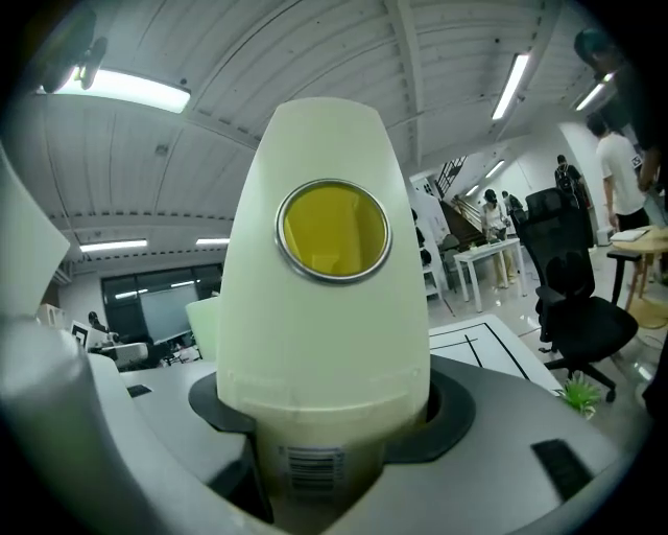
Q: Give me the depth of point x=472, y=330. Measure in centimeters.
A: 36.5cm
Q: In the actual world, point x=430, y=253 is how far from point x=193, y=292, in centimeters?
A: 588.7cm
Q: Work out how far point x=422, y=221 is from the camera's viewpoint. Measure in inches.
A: 109.0in
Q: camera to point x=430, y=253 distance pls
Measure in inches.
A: 107.2in
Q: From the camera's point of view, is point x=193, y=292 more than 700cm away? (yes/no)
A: No
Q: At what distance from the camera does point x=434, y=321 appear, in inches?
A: 76.0in
